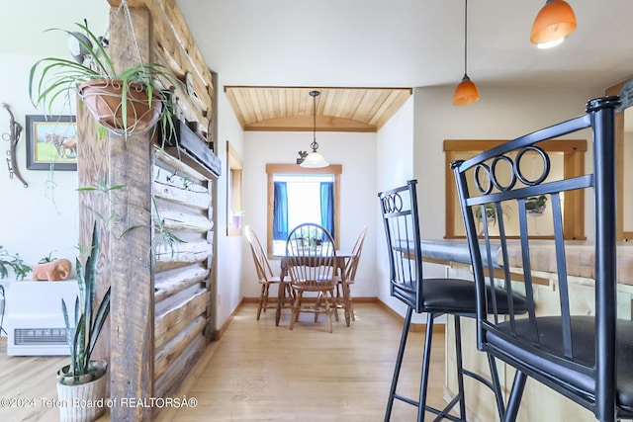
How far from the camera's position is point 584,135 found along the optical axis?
3.33m

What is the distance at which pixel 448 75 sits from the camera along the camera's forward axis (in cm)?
299

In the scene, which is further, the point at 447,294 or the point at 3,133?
the point at 3,133

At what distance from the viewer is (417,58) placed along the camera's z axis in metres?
2.65

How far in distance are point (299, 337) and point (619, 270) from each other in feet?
8.70

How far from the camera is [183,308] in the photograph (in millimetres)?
2070

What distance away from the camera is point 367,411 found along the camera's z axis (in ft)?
5.77

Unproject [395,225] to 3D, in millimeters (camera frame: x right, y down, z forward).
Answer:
(879, 166, 3596)

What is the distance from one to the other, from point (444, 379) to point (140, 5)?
9.10 ft

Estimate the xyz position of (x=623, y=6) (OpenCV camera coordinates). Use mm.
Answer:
(1931, -1287, 2023)

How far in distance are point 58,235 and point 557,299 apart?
339 cm

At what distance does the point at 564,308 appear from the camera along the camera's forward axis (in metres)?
0.55

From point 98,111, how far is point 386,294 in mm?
3572

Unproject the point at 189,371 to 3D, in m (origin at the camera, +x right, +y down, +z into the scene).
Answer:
(-0.87, 1.10, 2.21)

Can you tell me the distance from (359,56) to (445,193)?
1578mm

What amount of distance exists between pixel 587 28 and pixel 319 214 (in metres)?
3.30

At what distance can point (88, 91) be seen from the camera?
4.12ft

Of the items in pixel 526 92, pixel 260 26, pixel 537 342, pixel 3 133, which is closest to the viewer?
pixel 537 342

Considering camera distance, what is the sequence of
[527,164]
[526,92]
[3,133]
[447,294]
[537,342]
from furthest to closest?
[527,164] → [526,92] → [3,133] → [447,294] → [537,342]

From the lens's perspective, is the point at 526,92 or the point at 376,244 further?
the point at 376,244

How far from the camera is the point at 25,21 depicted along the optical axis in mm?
2199

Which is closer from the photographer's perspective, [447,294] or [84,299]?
[447,294]

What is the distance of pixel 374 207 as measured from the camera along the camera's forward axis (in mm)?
4570
